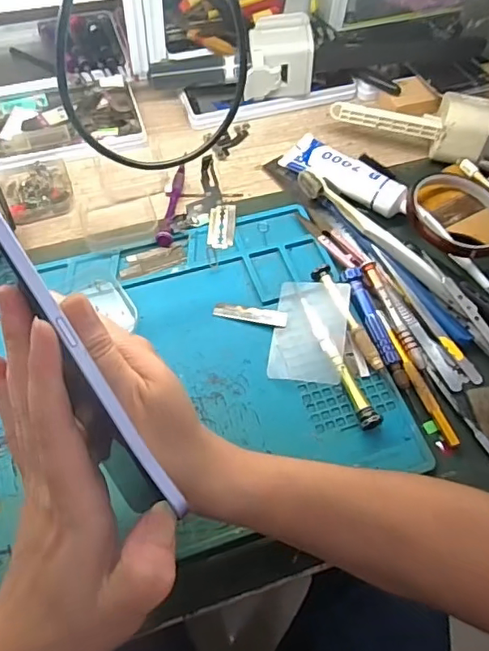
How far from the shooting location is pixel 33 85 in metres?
0.534

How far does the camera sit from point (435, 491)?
0.968 ft

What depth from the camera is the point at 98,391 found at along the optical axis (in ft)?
0.739

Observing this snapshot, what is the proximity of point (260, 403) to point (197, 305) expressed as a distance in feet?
0.307

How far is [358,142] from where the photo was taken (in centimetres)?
53.1

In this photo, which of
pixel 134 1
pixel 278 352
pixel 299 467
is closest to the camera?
pixel 299 467

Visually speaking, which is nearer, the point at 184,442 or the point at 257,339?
the point at 184,442

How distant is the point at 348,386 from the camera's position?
38.8 cm

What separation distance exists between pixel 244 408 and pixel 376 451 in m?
0.096

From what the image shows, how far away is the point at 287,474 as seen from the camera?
0.932 feet

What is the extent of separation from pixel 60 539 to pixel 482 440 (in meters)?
0.291

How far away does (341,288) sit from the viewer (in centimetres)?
42.2

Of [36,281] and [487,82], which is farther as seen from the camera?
[487,82]

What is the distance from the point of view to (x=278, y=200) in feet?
1.593

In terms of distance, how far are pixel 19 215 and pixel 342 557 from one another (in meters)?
0.367

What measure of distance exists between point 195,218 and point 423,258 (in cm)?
19.0

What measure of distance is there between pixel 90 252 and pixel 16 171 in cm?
12.0

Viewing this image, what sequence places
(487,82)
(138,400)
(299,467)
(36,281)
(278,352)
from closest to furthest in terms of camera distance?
(36,281)
(138,400)
(299,467)
(278,352)
(487,82)

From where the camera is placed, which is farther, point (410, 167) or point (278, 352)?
point (410, 167)

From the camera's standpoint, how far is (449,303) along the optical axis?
1.412ft

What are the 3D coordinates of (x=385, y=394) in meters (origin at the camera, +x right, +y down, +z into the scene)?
(0.103, 0.051, 0.395)

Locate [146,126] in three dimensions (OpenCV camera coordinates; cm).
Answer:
(-9.7, -19.7, 52.5)

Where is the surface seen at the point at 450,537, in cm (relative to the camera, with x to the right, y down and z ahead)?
(10.7, 11.1, 28.3)
